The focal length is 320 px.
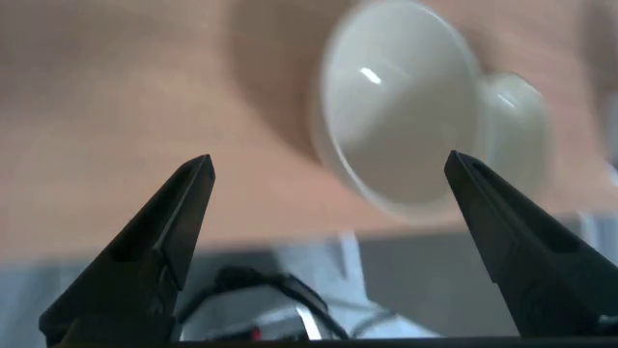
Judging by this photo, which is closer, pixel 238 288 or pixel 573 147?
pixel 573 147

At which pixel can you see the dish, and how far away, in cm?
(515, 114), 37.0 cm

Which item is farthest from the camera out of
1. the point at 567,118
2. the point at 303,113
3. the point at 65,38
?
the point at 567,118

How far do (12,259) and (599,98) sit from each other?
2.346 ft

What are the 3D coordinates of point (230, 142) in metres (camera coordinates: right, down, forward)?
(-0.056, -0.025, 0.227)

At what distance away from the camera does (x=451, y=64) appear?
0.822 ft

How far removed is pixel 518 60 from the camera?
1.239 ft

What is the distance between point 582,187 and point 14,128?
658 mm

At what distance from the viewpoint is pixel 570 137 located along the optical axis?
0.449 metres

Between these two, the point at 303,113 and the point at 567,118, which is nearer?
the point at 303,113

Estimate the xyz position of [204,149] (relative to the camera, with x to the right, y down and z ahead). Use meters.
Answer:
(-0.072, -0.019, 0.218)

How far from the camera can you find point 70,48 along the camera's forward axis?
18.0 cm

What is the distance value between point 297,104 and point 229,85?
0.181 ft

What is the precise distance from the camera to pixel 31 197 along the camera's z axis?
0.580ft

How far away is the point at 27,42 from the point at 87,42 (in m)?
0.028

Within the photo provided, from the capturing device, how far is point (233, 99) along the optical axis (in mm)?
226

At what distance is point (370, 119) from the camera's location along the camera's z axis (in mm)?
274

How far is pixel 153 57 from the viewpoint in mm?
200

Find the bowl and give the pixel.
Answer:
[401,115]
